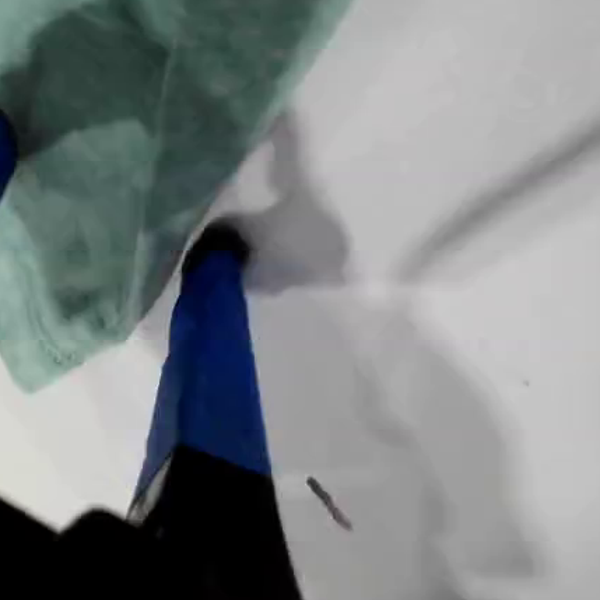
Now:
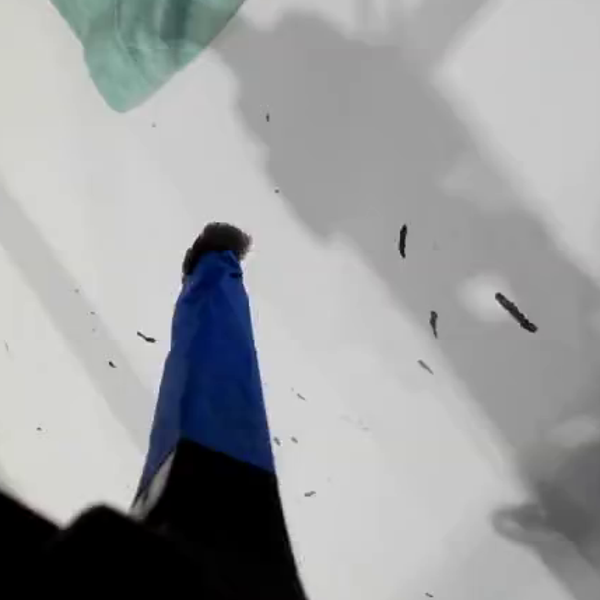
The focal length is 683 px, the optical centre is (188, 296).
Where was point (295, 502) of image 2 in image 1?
hidden
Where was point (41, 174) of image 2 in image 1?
out of view
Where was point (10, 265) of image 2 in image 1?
out of view
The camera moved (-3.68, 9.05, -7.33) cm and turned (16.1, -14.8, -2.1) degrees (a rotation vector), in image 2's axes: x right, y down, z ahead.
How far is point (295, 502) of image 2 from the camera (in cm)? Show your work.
In image 1: hidden, so can't triangulate
Depth ≈ 29.7 cm
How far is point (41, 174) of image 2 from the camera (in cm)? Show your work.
In image 1: out of view, so can't triangulate
Depth ≈ 32.8 cm
